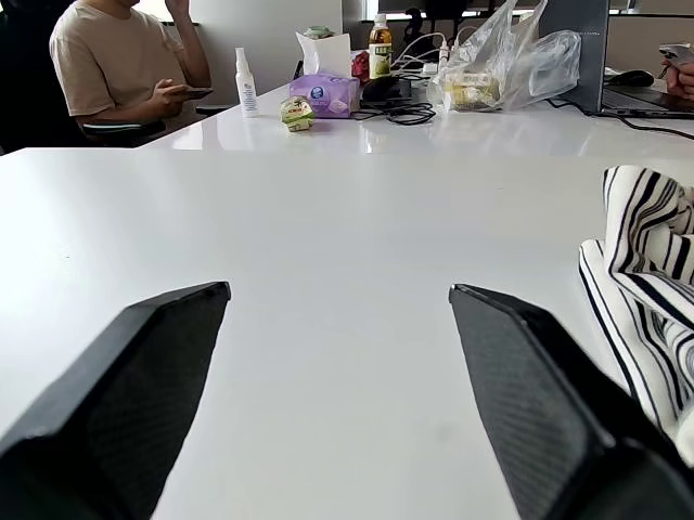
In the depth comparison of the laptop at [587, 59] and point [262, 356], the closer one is point [262, 356].
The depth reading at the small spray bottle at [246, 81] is 63.6 cm.
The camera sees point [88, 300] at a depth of 21.6 cm.
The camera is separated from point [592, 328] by 17.6 cm.
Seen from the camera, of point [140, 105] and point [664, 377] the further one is point [140, 105].
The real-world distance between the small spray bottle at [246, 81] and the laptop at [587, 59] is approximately 63.0 cm.
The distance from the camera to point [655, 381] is 14.6 cm.
